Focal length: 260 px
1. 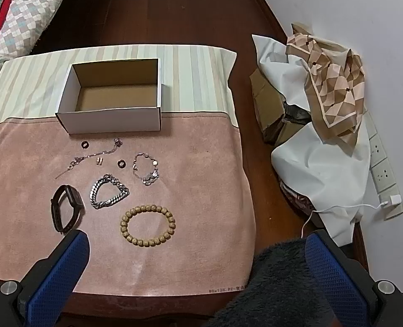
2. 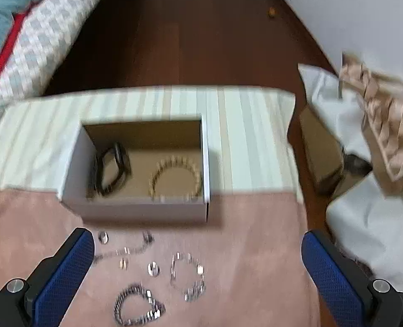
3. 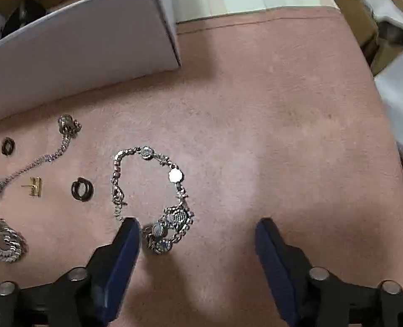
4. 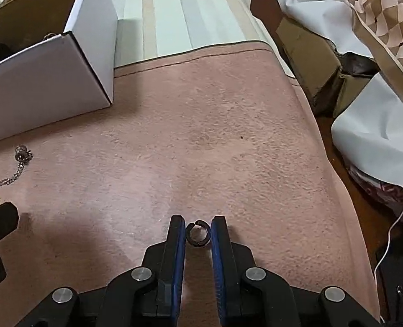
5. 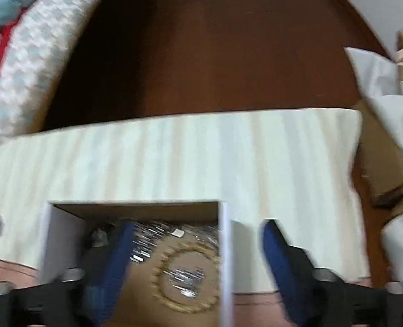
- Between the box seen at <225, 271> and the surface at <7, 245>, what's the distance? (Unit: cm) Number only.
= 33.6
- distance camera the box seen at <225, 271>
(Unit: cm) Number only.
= 17.5
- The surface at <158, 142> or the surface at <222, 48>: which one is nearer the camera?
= surface at <158, 142>
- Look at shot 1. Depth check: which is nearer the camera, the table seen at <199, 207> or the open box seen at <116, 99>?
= table
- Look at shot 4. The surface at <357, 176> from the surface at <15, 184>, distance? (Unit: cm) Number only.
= 62.3
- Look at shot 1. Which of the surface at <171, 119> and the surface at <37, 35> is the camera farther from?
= surface at <37, 35>
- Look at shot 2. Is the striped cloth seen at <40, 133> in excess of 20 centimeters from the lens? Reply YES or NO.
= YES.
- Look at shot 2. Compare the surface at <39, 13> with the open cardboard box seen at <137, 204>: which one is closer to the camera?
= open cardboard box seen at <137, 204>
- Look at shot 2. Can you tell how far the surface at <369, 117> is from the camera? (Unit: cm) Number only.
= 71.9
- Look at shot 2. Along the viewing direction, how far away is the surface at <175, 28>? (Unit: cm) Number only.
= 139.8
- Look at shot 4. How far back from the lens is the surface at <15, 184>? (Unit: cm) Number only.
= 15.8
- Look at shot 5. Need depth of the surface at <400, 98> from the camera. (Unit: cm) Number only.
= 49.9
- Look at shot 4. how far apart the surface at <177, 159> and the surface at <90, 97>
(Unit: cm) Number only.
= 7.7
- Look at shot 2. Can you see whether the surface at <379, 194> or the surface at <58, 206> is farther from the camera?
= surface at <379, 194>
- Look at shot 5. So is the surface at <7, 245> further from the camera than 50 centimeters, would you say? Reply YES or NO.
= NO.
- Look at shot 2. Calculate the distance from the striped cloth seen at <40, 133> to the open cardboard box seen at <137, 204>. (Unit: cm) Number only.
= 28.8
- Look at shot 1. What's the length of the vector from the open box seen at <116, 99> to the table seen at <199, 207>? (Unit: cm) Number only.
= 27.2
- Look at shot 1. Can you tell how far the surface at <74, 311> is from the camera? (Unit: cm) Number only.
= 31.6
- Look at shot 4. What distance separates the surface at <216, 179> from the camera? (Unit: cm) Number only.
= 14.9
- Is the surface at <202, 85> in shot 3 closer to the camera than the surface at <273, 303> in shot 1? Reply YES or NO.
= YES.
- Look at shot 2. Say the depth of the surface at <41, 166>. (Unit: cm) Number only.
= 38.1
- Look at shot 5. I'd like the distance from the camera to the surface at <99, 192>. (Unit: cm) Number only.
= 30.5
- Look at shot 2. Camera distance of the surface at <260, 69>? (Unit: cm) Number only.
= 118.9
